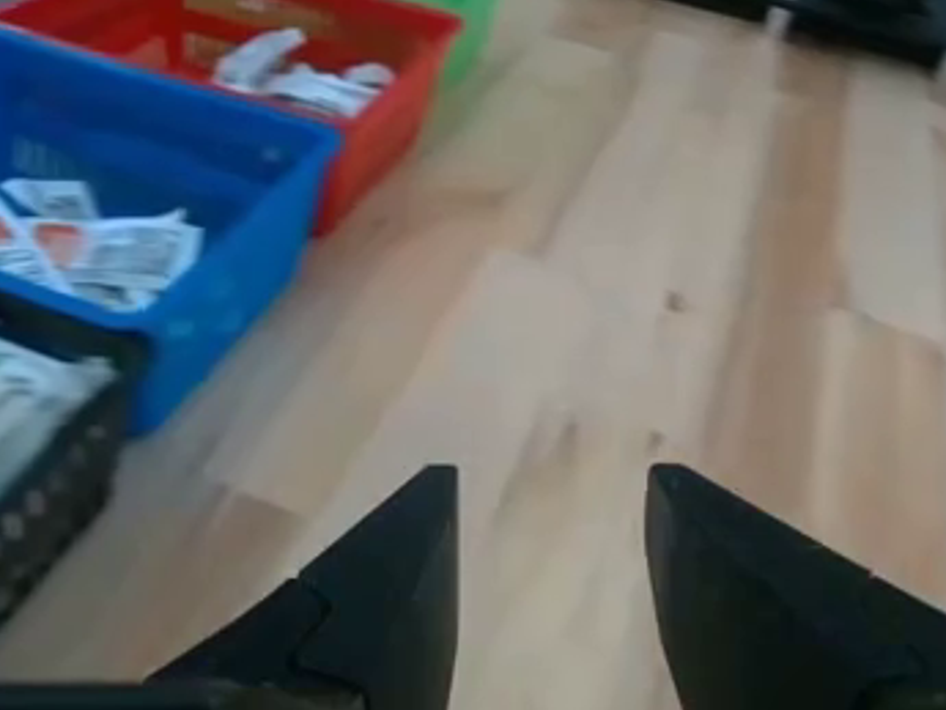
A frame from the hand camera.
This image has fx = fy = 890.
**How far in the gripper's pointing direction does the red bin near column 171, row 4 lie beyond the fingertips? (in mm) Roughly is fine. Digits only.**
338

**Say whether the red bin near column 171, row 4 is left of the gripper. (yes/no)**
yes

